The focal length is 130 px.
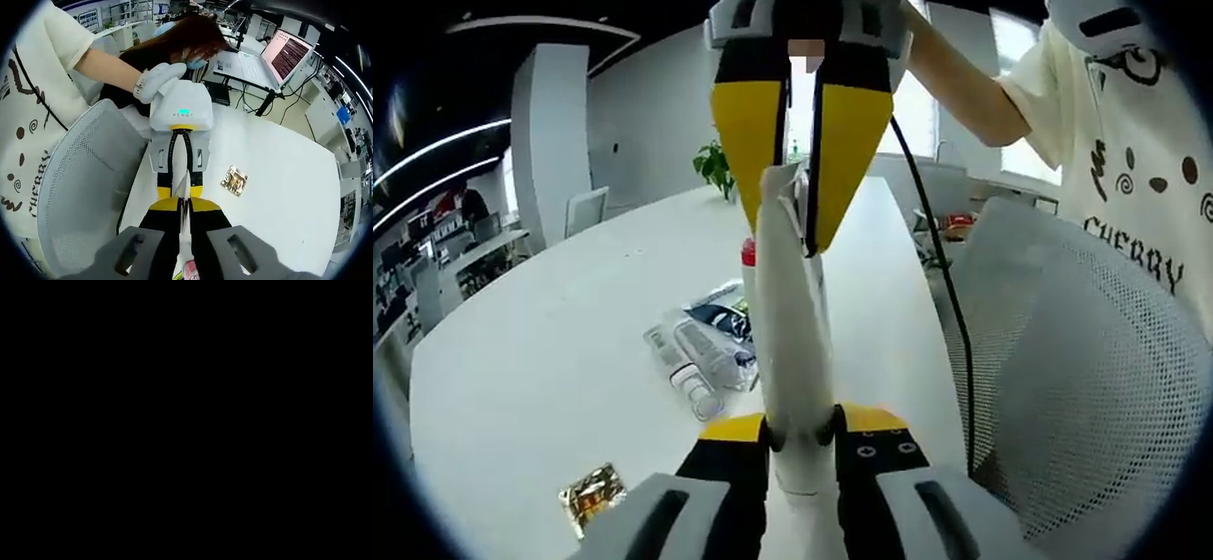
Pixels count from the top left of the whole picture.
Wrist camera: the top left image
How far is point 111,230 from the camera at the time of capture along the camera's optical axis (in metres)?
0.23

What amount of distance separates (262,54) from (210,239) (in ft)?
2.46

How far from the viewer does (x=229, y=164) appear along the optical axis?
0.32 meters

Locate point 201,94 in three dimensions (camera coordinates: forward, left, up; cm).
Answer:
(12.2, -1.5, 4.6)

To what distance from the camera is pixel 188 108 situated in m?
0.11

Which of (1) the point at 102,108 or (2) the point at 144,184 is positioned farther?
(2) the point at 144,184

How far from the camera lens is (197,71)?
23.57 inches

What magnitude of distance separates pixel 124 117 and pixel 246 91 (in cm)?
197.7

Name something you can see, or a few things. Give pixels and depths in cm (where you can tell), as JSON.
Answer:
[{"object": "desk", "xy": [283, 159], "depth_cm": 34.8}, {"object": "lit monitor", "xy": [288, 54]}]

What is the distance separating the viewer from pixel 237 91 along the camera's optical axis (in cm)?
171.5

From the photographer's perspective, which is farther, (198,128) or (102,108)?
(102,108)

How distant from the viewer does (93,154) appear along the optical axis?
226 millimetres

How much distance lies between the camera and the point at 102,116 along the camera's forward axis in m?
0.21

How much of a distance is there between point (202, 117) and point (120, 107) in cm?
64.8

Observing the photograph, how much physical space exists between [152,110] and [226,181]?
255 mm

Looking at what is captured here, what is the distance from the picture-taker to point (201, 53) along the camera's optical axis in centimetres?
38.8

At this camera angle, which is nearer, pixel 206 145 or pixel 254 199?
pixel 206 145

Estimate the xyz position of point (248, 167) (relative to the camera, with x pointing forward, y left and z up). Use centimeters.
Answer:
(32.3, -17.9, -7.9)
